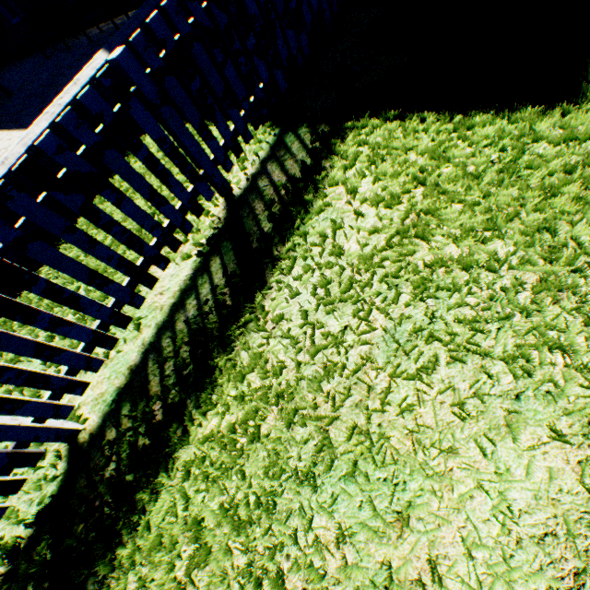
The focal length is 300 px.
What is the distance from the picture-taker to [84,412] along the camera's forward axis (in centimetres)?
263

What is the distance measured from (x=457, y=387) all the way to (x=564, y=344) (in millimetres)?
555

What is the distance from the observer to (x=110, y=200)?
224 cm

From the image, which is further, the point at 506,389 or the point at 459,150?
the point at 459,150

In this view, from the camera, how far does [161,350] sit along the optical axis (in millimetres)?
2592

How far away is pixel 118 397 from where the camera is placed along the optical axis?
2547 mm

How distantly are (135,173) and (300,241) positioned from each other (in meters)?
1.42

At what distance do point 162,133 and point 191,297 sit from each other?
139 centimetres

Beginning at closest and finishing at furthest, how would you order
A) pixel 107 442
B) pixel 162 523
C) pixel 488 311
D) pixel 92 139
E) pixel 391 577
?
1. pixel 391 577
2. pixel 488 311
3. pixel 162 523
4. pixel 92 139
5. pixel 107 442

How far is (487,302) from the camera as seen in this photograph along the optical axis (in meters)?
1.74

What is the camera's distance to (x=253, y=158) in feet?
10.9

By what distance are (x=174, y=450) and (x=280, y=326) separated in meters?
1.14

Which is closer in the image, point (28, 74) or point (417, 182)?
point (417, 182)

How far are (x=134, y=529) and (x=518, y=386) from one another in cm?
254

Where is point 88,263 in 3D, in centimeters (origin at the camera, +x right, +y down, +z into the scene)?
(-251, -39, 360)

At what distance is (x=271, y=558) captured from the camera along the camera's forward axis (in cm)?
159

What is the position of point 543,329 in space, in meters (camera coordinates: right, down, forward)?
(1.28, 0.18, 1.52)

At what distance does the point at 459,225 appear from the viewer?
194cm

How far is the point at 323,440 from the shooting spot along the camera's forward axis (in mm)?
1710

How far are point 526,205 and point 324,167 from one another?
5.42ft

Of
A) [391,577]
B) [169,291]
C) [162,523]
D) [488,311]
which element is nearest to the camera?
[391,577]

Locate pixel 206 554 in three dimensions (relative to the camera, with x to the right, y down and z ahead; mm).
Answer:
(-517, 1509, 1716)

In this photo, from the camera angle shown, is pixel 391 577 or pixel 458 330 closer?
pixel 391 577
